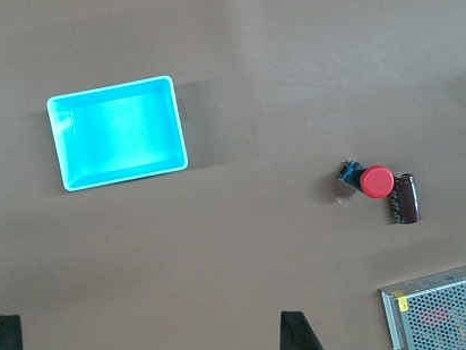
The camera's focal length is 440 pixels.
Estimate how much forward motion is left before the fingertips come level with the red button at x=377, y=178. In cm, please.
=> About 33.9 centimetres.
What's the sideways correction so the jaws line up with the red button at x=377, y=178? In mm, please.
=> 234 millimetres to the right.
